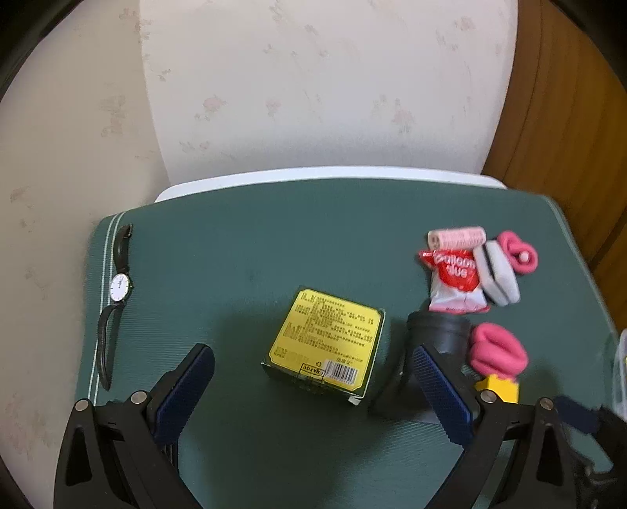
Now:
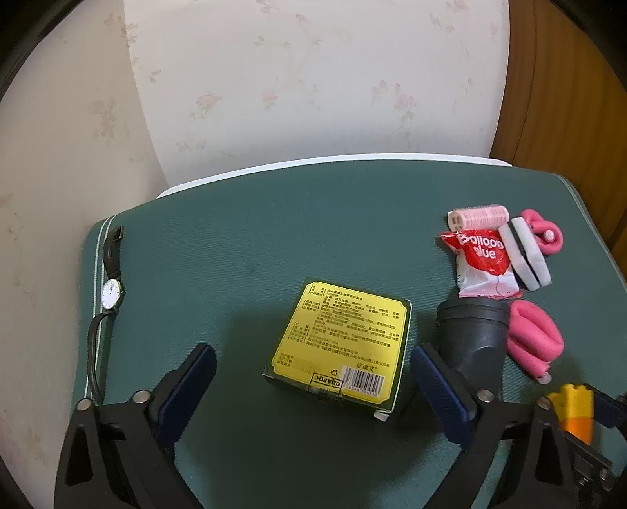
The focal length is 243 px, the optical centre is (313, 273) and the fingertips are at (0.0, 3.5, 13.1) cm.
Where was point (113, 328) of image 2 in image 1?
[120, 320]
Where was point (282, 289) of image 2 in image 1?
[278, 293]
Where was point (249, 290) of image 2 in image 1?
[248, 293]
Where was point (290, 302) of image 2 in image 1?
[285, 305]
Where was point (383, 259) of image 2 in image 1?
[366, 272]
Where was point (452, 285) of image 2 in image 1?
[425, 297]
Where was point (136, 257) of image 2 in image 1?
[144, 255]
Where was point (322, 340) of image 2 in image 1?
[310, 338]
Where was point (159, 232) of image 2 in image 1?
[167, 234]
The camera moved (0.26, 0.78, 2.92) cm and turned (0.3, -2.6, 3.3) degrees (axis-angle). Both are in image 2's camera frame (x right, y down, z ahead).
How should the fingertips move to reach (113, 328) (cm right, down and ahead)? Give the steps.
Match in image 1: (120, 320)
Lens distortion: too large to triangulate
Depth ≈ 15.7 cm
Right of the camera ≈ -17.9 cm
Down from the camera ≈ 4.9 cm
Offset = (right, down, depth) − fingertips = (-17.9, 4.9, 15.7) − (0.0, 3.5, 13.1) = (-17.9, 1.4, 2.6) cm
Is that point where the fingertips would close? no
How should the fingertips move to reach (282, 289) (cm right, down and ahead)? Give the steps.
Match in image 1: (278, 293)
Lens distortion: small
Without the rotation = (278, 293) rotated by (-0.3, 2.6, -3.3) degrees = (290, 296)
Shift in x = 290 − 282 = 8 px, too small to triangulate
Depth ≈ 17.2 cm
Right of the camera = (x − centre x) × depth / focal length = (282 − 313) × 17.2 / 243 = -2.2 cm
Down from the camera = (y − centre y) × depth / focal length = (289 − 273) × 17.2 / 243 = 1.1 cm
Offset = (right, down, depth) − fingertips = (-2.2, 1.1, 17.2) − (0.0, 3.5, 13.1) = (-2.2, -2.4, 4.1) cm
Is that point where the fingertips would close? no
